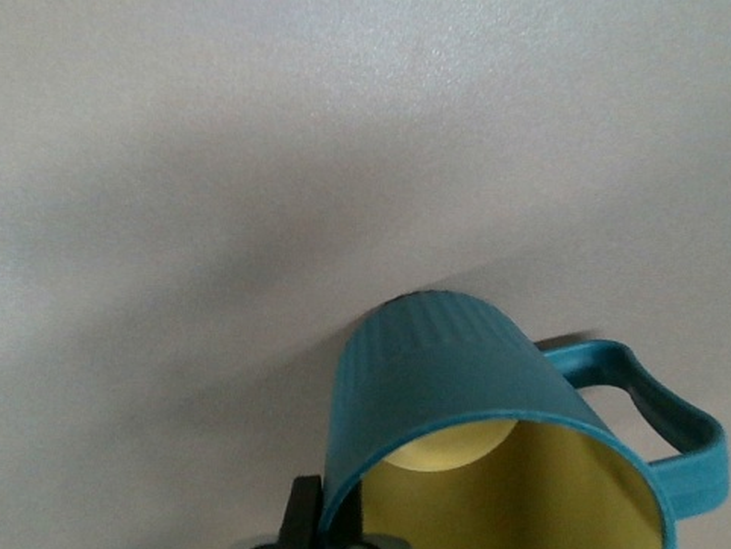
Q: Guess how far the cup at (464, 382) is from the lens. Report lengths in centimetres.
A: 14.2 cm
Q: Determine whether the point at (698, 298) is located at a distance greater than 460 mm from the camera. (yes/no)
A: no
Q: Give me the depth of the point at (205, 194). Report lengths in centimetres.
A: 20.8 cm
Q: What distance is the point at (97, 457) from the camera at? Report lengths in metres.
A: 0.237 m
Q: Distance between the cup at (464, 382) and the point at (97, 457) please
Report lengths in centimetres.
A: 17.0 cm
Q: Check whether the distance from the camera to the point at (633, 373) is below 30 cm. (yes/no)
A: yes
